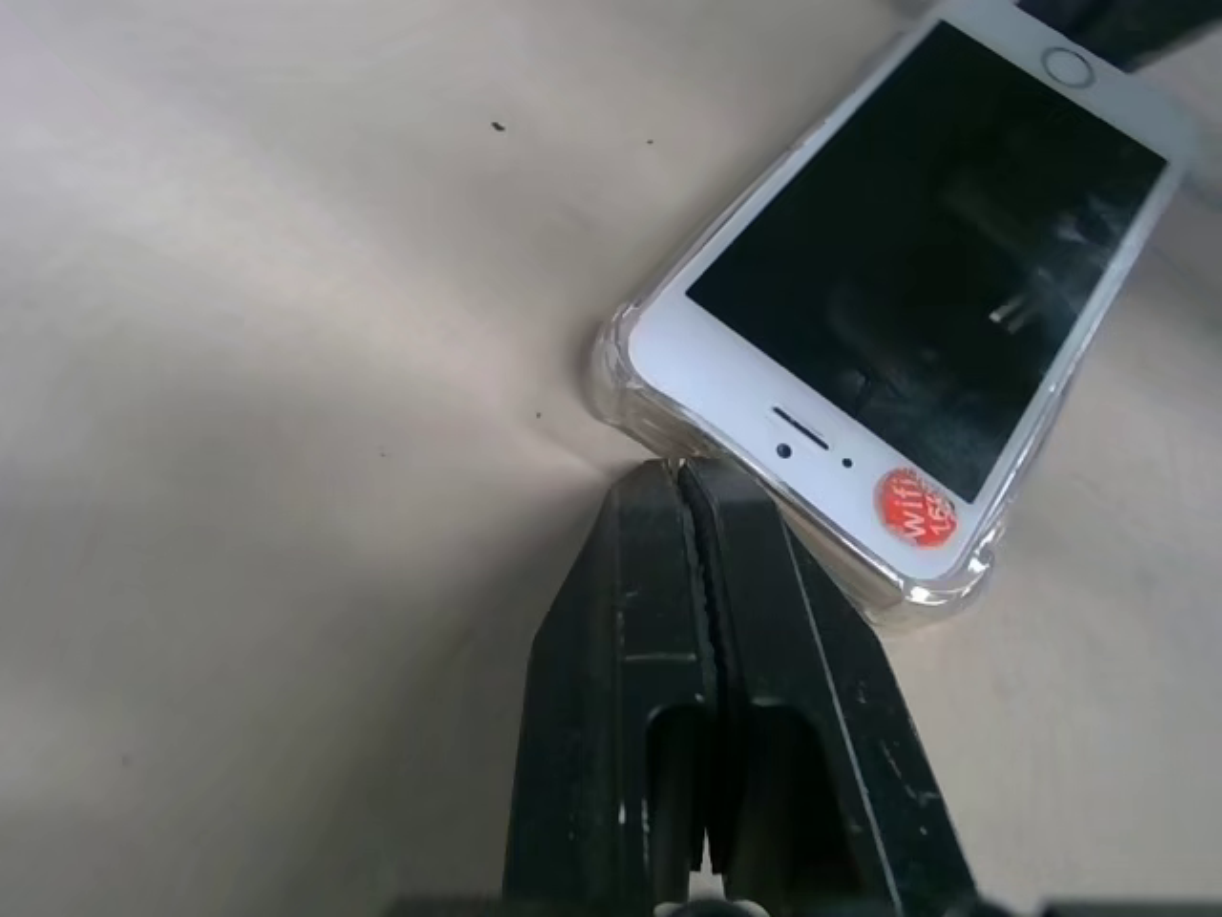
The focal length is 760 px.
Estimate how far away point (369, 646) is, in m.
0.087
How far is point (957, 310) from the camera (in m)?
0.119
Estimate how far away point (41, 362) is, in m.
0.092
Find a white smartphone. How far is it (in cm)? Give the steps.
Pixel: (875, 325)
Opposite edges: (789, 153), (1072, 367)
Size in the image = √((1072 − 789)² + (367 − 153)²) = 355 px
Real size ≈ 5.8 cm
Depth = focal length × real size / size in the image = 760 × 5.8 / 355 = 12.4 cm
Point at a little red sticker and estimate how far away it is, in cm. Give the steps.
Pixel: (913, 511)
Opposite edges: (880, 481), (948, 540)
Size in the image = √((948 − 880)² + (540 − 481)²) = 90 px
Real size ≈ 1.2 cm
Depth = focal length × real size / size in the image = 760 × 1.2 / 90 = 10.1 cm
